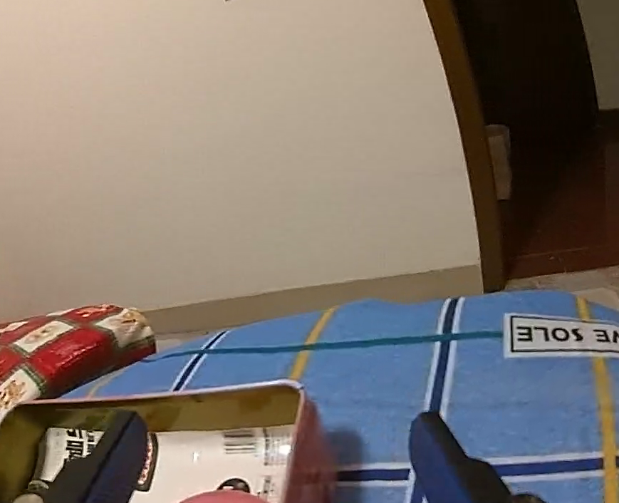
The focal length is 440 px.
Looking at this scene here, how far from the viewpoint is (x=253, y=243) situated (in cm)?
137.9

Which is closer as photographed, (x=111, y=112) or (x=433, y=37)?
(x=433, y=37)

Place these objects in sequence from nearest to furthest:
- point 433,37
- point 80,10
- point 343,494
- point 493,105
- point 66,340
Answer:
point 343,494, point 66,340, point 433,37, point 80,10, point 493,105

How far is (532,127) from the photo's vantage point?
7.850 ft

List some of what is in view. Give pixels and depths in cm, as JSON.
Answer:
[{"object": "plaid cloth", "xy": [571, 459], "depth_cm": 13.5}]

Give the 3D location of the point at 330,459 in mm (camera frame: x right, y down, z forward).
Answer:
(10, 89, 172)

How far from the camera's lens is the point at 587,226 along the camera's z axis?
4.759 ft

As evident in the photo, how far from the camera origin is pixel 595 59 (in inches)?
83.17

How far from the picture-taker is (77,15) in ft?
3.58

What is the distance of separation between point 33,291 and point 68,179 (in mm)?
694

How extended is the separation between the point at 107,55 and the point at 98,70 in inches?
2.50

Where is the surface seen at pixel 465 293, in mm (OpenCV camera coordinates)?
(495, 124, 1318)

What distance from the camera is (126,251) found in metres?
1.50

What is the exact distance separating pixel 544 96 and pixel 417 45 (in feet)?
5.89

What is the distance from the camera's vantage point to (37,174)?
1405mm

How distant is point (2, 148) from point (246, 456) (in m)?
1.74

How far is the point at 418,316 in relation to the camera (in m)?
0.24

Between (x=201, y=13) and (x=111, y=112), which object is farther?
(x=111, y=112)
